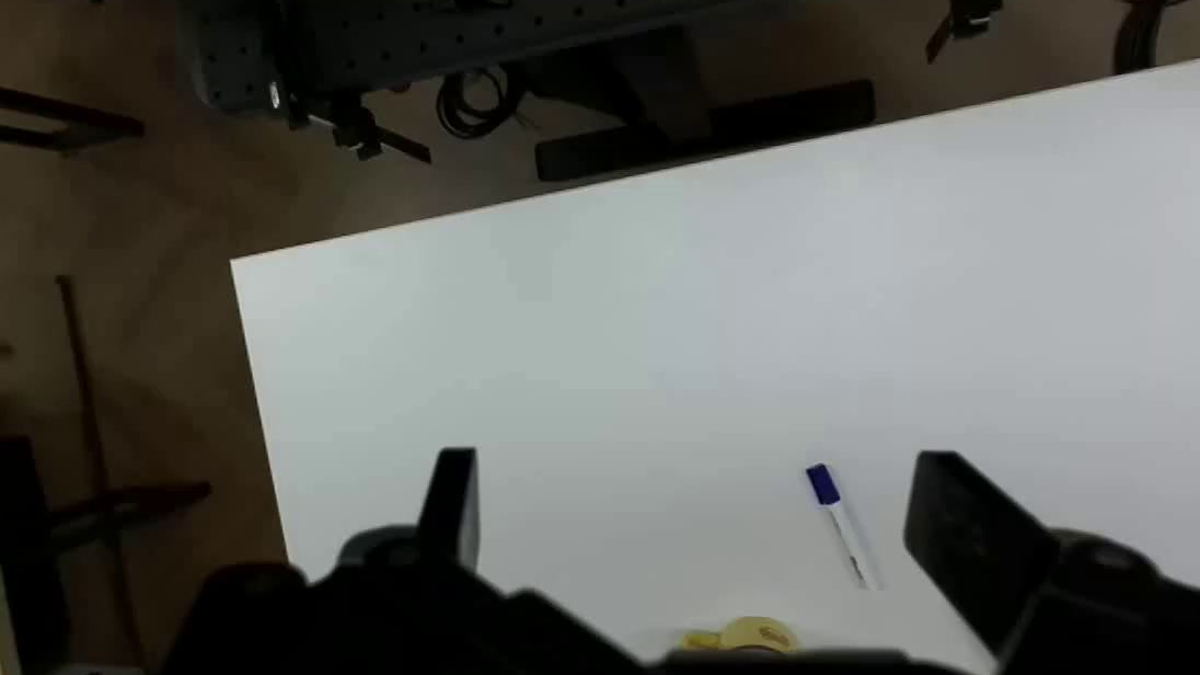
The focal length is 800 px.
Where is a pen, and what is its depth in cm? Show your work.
Pixel: (828, 493)
Endpoints: (814, 466), (872, 589)
Apparent size = √((872 - 814)² + (589 - 466)²) = 136 px
Physical size ≈ 13.2 cm
Distance = focal length × physical size / apparent size = 800 × 13.2 / 136 = 77.6 cm
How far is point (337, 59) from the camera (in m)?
0.66
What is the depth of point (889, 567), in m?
0.78
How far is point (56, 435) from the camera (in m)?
2.08
